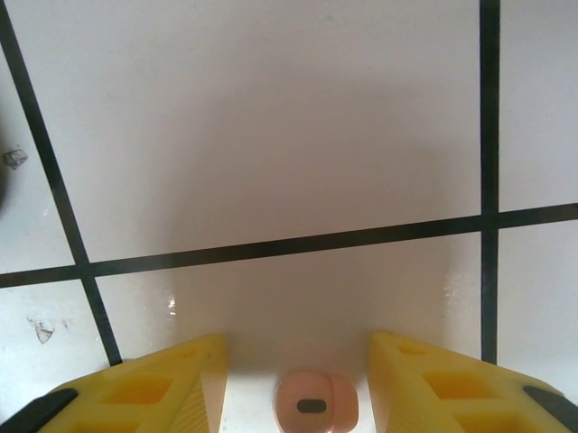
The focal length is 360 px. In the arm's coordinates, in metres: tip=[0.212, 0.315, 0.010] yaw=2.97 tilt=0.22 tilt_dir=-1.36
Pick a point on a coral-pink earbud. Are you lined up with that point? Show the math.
Coral-pink earbud: at (316, 408)
Going straight down, the gripper lands at: (296, 349)
Offset right in the image ≈ 0.005 m
Offset up in the image ≈ -0.008 m
Image right, in the arm's axes = (cos(yaw), sin(yaw)) = (cos(2.97), sin(2.97)) = (-0.985, 0.171)
Image up, in the arm's axes = (-sin(yaw), cos(yaw)) = (-0.171, -0.985)
Move = offset right × image right + offset up × image up = 0.005 × (-0.985, 0.171) + (-0.008) × (-0.171, -0.985) = (-0.004, 0.009) m
New position = tip + move = (0.212, 0.315) + (-0.004, 0.009) = (0.208, 0.324) m
Distance to move = √((-0.004)² + 0.009²) = 0.010 m
Lined up (within 0.02 m)? 0.010 < 0.02, so yes
